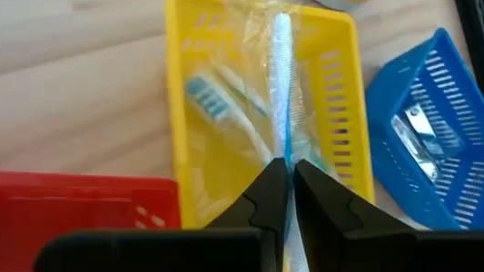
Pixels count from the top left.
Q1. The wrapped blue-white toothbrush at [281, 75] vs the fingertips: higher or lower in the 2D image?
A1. higher

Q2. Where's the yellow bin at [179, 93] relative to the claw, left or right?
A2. left

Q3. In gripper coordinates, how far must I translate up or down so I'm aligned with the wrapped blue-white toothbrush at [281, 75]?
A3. 3 cm up

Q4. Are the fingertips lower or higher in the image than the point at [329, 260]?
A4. higher

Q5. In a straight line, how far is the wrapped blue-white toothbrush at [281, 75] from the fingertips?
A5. 4 cm

